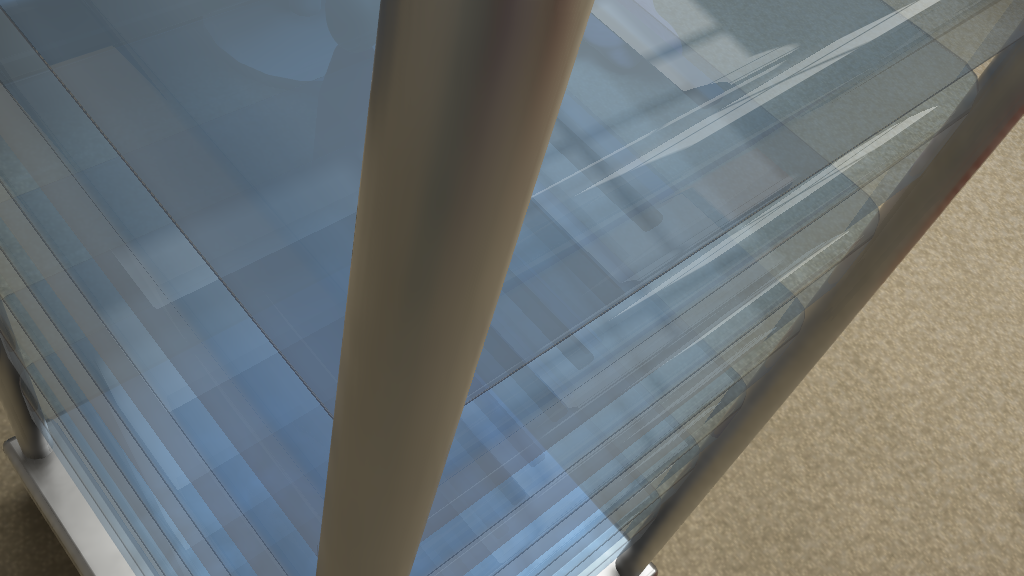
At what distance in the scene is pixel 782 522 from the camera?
4.265 feet

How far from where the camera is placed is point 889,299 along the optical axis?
158.7 cm

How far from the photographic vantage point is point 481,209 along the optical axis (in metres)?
0.17

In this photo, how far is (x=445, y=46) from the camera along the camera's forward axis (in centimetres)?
13.8

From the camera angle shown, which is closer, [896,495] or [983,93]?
[983,93]

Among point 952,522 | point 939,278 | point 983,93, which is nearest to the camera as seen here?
point 983,93

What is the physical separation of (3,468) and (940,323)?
1.37 m

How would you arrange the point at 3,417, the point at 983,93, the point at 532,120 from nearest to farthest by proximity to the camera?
the point at 532,120 < the point at 983,93 < the point at 3,417

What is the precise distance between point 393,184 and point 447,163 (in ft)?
0.04

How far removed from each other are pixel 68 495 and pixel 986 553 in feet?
3.84

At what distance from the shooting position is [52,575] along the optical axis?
107.6cm

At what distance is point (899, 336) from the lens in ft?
5.06

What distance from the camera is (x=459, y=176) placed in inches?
6.21

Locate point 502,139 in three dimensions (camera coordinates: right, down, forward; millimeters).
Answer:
(-1, -23, 153)

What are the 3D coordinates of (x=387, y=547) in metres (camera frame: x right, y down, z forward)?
(-0.036, 0.075, 0.283)

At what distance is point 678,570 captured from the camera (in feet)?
4.03

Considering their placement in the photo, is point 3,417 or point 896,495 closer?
point 3,417

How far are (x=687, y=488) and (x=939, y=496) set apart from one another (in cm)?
63.6

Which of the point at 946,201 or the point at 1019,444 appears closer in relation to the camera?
the point at 946,201

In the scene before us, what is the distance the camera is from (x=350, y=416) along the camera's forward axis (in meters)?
0.23

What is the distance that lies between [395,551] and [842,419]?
1252mm

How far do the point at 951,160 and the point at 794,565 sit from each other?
0.83 m

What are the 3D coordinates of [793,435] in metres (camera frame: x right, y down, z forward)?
(0.401, 0.210, 1.388)
